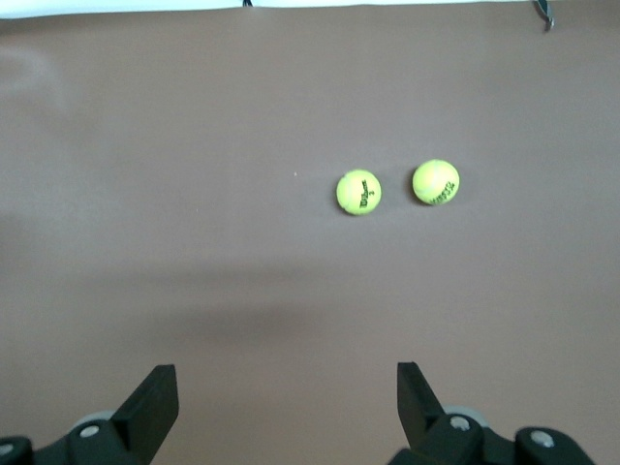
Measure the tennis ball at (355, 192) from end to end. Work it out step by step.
Physical size ≈ 6.7 cm
Edge pixels: (336, 192), (381, 192)
Apparent size = 381 - 336 = 45 px
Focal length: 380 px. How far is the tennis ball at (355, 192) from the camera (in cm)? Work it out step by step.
Depth = focal length · physical size / apparent size = 380 · 6.7 / 45 = 56.6 cm
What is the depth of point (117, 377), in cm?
62.9
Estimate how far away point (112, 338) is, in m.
0.628
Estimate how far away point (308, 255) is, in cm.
61.8
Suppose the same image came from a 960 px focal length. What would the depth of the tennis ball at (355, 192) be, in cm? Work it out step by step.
Depth = focal length · physical size / apparent size = 960 · 6.7 / 45 = 142.9 cm
